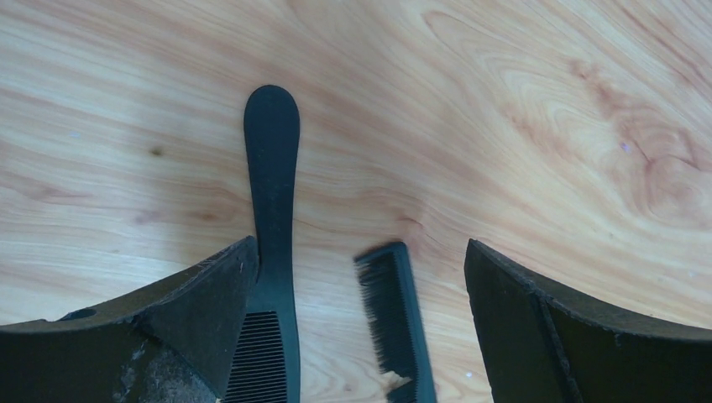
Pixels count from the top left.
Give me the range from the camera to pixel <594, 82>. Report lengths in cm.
Roughly 18.7 cm.

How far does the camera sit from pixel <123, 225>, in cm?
Roughly 13.5 cm from the viewpoint.

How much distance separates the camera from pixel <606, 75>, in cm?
About 18.9 cm from the camera.

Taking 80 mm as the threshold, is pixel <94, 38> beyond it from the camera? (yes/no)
Yes

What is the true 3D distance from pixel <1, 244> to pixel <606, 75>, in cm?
That's roughly 27.4 cm.

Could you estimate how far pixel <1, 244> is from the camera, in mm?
Somewhere near 124 mm.

